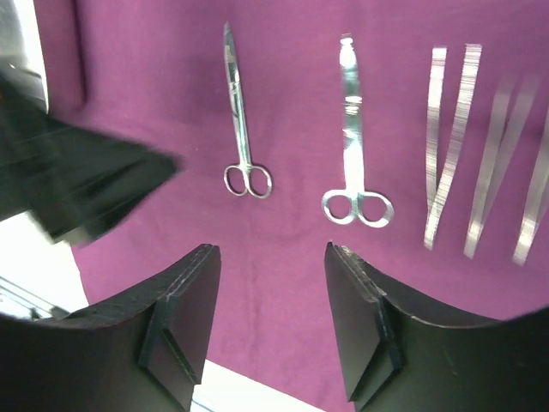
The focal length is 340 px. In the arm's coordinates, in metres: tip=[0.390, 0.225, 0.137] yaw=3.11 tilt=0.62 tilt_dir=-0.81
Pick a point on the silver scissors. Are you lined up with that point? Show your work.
Silver scissors: pixel (355, 193)
Spot straight below the gripper: (346, 165)
Gap right in the image: about 0.009 m
Gap up in the image: about -0.022 m
Image right, in the arm's axes = (cos(yaw), sin(yaw)) = (cos(3.11), sin(3.11)) = (-1.000, 0.032)
Image up, in the arm's axes = (-sin(yaw), cos(yaw)) = (-0.032, -1.000)
Move = gap right * image right + gap up * image up = 0.009 * (-1.000, 0.032) + (-0.022) * (-0.032, -1.000) = (-0.008, 0.022) m
Target = tip + move = (0.390, 0.225) + (-0.008, 0.022) = (0.382, 0.247) m
Length of the move = sqrt((-0.008)^2 + 0.022^2) = 0.023 m
Lined up (within 0.02 m)? 0.023 >= 0.02, so no
